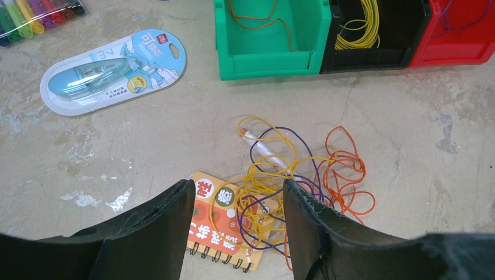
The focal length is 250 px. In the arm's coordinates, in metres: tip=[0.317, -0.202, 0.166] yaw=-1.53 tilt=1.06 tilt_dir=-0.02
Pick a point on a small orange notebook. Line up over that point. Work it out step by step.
Small orange notebook: at (224, 228)
Going straight down, the gripper lands at: (228, 191)
Offset right in the image ≈ -0.003 m
Offset up in the image ≈ -0.040 m
Image right, in the arm's axes = (cos(yaw), sin(yaw)) = (cos(-1.53), sin(-1.53)) = (0.041, -0.999)
Image up, in the arm's axes = (-sin(yaw), cos(yaw)) = (0.999, 0.041)
Move = offset right × image right + offset up × image up = -0.003 × (0.041, -0.999) + (-0.040) × (0.999, 0.041) = (-0.040, 0.001) m
Target = tip + move = (0.317, -0.202) + (-0.040, 0.001) = (0.277, -0.201) m
Distance to move = √((-0.040)² + 0.001²) = 0.040 m
Lined up to begin with (within 0.02 m)? 0.040 ≥ 0.02, so no
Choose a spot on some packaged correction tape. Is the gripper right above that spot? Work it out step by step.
Packaged correction tape: at (113, 70)
Going straight down, the gripper lands at: (228, 191)
Offset right in the image ≈ -0.135 m
Offset up in the image ≈ 0.133 m
Image right, in the arm's axes = (cos(yaw), sin(yaw)) = (cos(-1.53), sin(-1.53)) = (0.041, -0.999)
Image up, in the arm's axes = (-sin(yaw), cos(yaw)) = (0.999, 0.041)
Move = offset right × image right + offset up × image up = -0.135 × (0.041, -0.999) + 0.133 × (0.999, 0.041) = (0.127, 0.140) m
Target = tip + move = (0.317, -0.202) + (0.127, 0.140) = (0.444, -0.062) m
Distance to move = √(0.127² + 0.140²) = 0.189 m
Lined up (within 0.02 m)? 0.189 ≥ 0.02, so no
